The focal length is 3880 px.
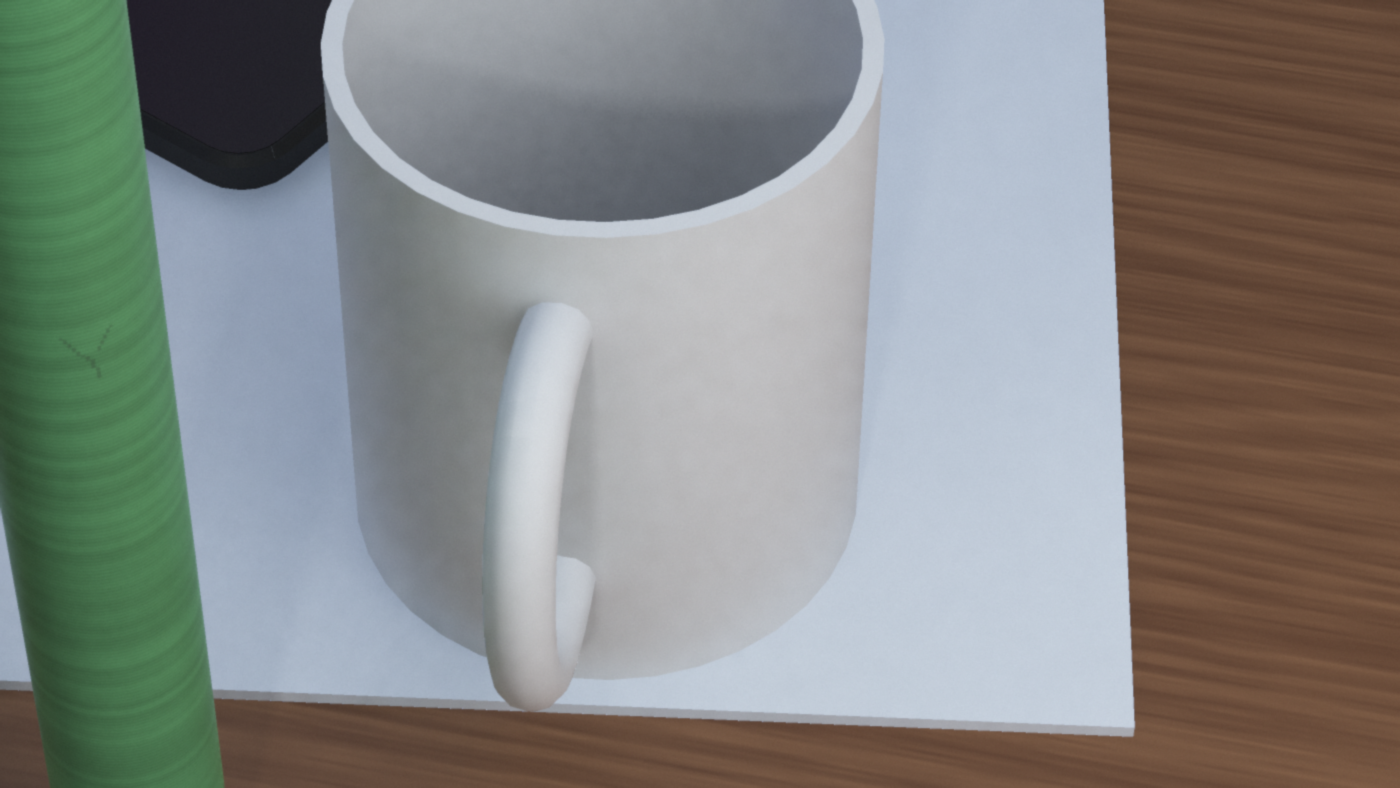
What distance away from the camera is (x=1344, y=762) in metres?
0.582

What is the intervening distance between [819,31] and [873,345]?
3.18 inches

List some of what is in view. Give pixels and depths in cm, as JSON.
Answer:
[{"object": "mug", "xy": [604, 317], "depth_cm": 53.2}]

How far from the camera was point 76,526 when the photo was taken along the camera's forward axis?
1.612 ft

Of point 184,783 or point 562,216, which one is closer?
point 184,783

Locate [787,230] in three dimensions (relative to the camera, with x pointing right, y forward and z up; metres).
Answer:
(0.012, 0.533, 0.022)

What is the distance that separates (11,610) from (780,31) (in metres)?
0.148

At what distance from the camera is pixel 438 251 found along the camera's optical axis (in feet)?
1.746

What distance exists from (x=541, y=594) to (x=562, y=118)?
11.0 cm

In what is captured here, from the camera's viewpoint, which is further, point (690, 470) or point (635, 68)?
point (635, 68)

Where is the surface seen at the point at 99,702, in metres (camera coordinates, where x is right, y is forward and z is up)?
(-0.080, 0.517, -0.041)

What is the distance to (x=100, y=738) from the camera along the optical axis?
52.3 centimetres

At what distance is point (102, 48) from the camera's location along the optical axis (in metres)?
0.440

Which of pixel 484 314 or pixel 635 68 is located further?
pixel 635 68

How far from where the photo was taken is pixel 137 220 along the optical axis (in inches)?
18.21

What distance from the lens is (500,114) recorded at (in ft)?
1.975

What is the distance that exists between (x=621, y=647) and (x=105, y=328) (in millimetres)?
138

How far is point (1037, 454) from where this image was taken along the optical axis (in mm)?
622
